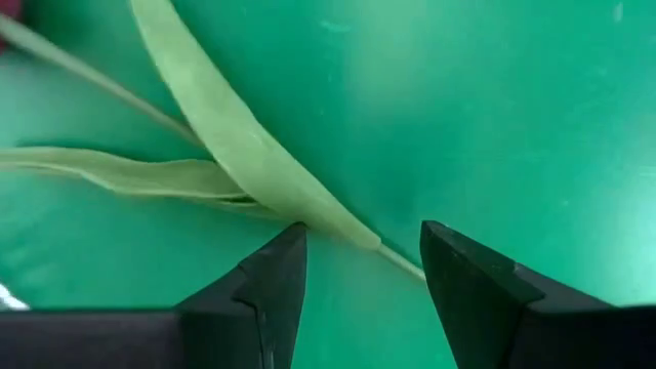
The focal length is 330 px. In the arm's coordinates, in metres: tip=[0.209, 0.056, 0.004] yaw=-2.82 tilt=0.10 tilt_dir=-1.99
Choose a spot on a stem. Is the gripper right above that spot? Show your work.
Stem: pixel (402, 262)
Spot straight below the gripper: (353, 227)
Offset right in the picture ~ 0.021 m
Offset up in the picture ~ -0.017 m
Picture right, in the arm's axes = (cos(yaw), sin(yaw)) = (cos(-2.82), sin(-2.82)) = (-0.949, -0.316)
Picture up, in the arm's axes = (-sin(yaw), cos(yaw)) = (0.316, -0.949)
Move = offset right * picture right + offset up * picture up = 0.021 * (-0.949, -0.316) + (-0.017) * (0.316, -0.949) = (-0.025, 0.009) m
New position = tip + move = (0.209, 0.056) + (-0.025, 0.009) = (0.184, 0.065) m
Length of the move = sqrt((-0.025)**2 + 0.009**2) = 0.027 m
Lined up (within 0.02 m)? 0.027 >= 0.02, so no
